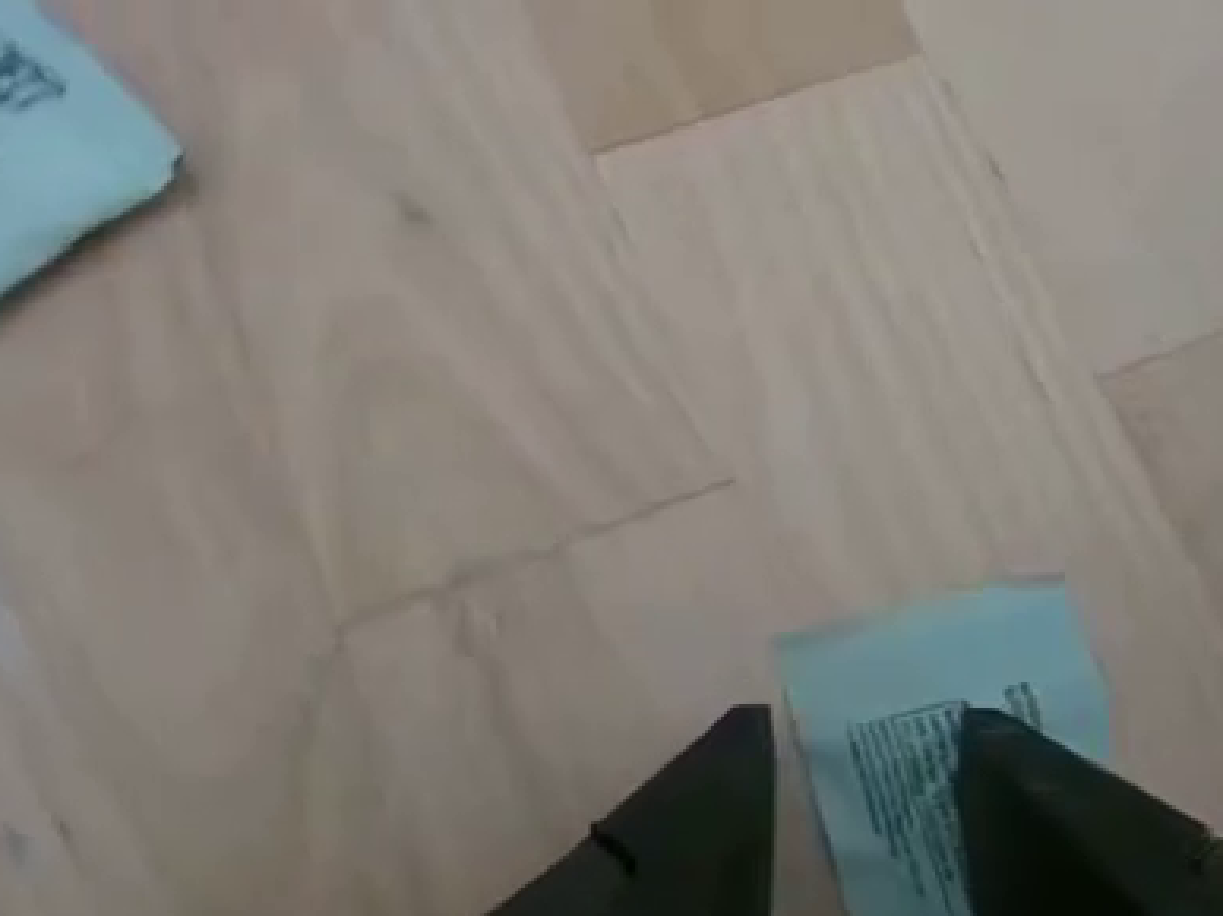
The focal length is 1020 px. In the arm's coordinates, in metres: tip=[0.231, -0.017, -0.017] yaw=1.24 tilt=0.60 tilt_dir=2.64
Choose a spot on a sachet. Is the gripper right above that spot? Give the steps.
Sachet: at (899, 759)
Going straight down, the gripper lands at: (858, 746)
Error right in the picture ≈ 0.004 m
Error up in the picture ≈ -0.002 m
Picture right, in the arm's axes = (cos(yaw), sin(yaw)) = (cos(1.24), sin(1.24)) = (0.325, 0.946)
Picture up, in the arm's axes = (-sin(yaw), cos(yaw)) = (-0.946, 0.325)
Move = error right · picture right + error up · picture up = 0.004 · (0.325, 0.946) + (-0.002) · (-0.946, 0.325) = (0.003, 0.003) m
Target = tip + move = (0.231, -0.017) + (0.003, 0.003) = (0.234, -0.014) m
Length of the move = √(0.003² + 0.003²) = 0.004 m
Lined up (within 0.02 m)? 0.004 < 0.02, so yes
